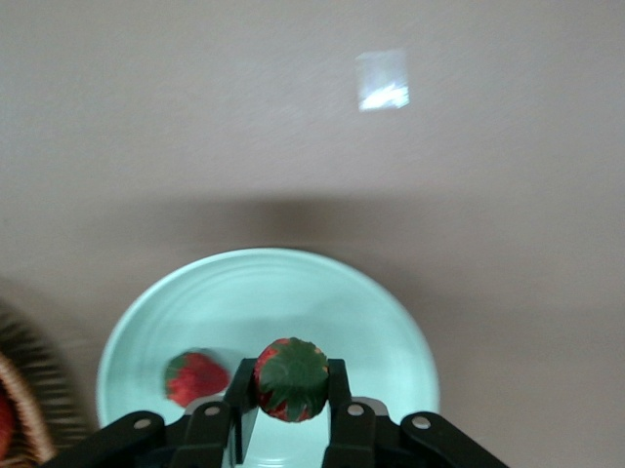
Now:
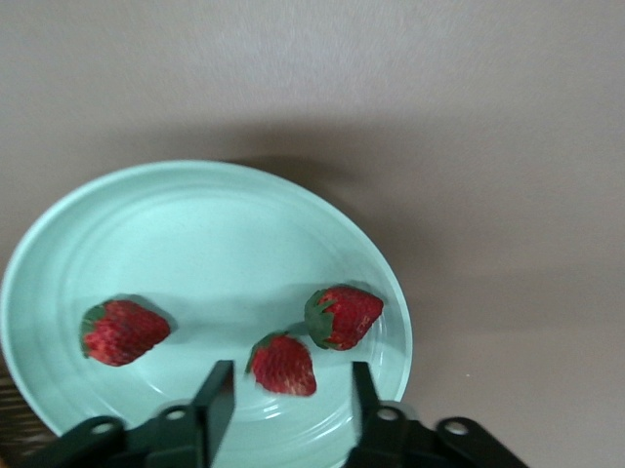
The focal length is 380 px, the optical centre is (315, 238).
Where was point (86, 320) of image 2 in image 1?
[169, 368]
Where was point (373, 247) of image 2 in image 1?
[408, 320]
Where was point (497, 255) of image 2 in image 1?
[503, 331]
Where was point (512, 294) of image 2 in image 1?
[515, 365]
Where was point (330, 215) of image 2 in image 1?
[376, 294]
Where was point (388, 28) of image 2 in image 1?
[423, 159]
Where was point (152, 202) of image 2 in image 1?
[234, 274]
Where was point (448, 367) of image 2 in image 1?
[462, 427]
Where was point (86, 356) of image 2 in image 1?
[168, 398]
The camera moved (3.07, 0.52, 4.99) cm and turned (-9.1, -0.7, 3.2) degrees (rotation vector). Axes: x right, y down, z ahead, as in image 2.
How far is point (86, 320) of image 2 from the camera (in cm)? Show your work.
Same point in image 1: (169, 368)
Lens distortion: small
Without the rotation = (169, 368) rotated by (9.1, 0.7, -3.2) degrees = (186, 310)
Disparity in x = 186 − 86 = 100 px
Pixels from centre = 186 − 315 = -129 px
Depth = (focal length × move right − pixels from centre × move ahead) / disparity = (380 × 3.07 − (-129) × 4.99) / 100 = (1166.6 − (-643.71)) / 100 = 1810.31 / 100 = 18.1 cm
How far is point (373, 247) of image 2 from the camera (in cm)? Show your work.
Same point in image 1: (408, 320)
Lens distortion: small
Without the rotation = (408, 320) rotated by (9.1, 0.7, -3.2) degrees = (414, 253)
Disparity in x = 414 − 373 = 41 px
Pixels from centre = 414 − 315 = 99 px
Depth = (focal length × move right − pixels from centre × move ahead) / disparity = (380 × 3.07 − 99 × 4.99) / 41 = (1166.6 − 494.01) / 41 = 672.59 / 41 = 16.4 cm
